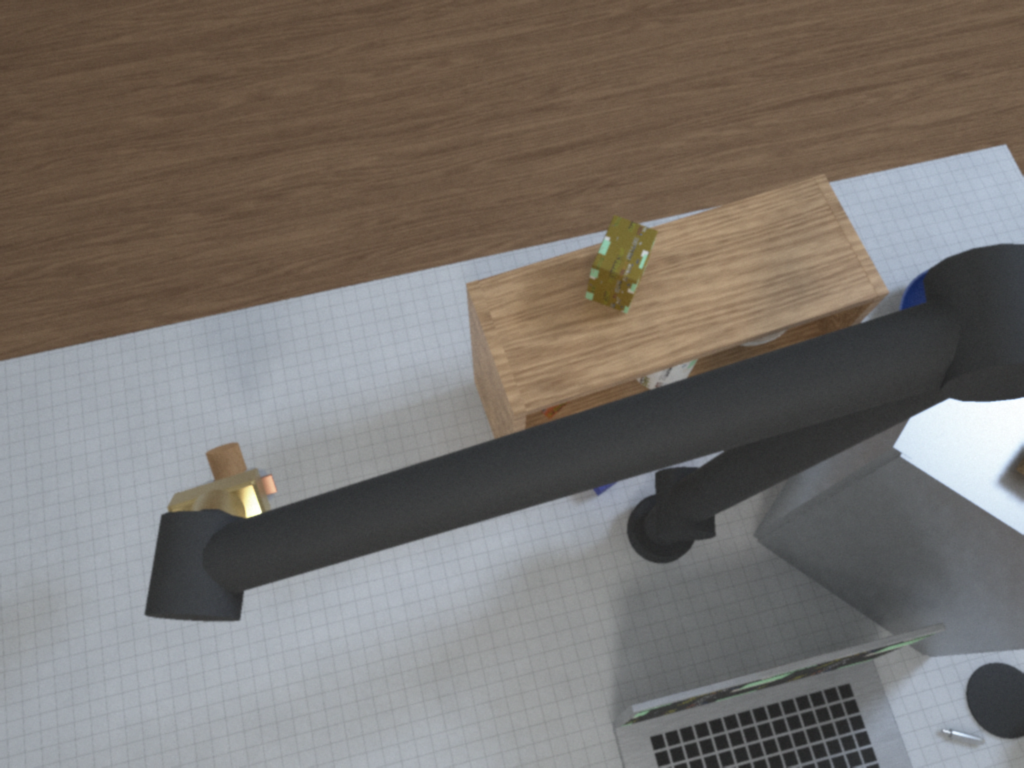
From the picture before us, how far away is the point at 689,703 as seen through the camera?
3.115 ft

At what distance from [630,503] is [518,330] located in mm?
369

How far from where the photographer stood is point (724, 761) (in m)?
1.04

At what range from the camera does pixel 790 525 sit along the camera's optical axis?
102.1cm

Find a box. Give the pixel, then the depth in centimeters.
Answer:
[620,263], 85.1 centimeters

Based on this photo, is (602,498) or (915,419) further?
(602,498)

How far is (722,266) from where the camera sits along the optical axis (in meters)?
0.94

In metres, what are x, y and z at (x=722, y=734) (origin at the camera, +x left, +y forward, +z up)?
(-0.260, 1.050, -0.433)

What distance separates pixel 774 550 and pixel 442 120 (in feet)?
5.76

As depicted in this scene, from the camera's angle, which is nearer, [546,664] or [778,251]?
[778,251]

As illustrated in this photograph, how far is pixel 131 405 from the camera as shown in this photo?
1199mm

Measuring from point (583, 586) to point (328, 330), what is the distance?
51.5 cm

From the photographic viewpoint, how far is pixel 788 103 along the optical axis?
2506mm

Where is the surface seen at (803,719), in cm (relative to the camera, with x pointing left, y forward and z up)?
(-36.2, 105.6, -41.7)

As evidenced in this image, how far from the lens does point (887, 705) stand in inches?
41.87

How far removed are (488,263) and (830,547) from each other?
0.62m

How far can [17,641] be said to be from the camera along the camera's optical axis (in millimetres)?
1089

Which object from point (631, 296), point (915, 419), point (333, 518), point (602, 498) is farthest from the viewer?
point (602, 498)
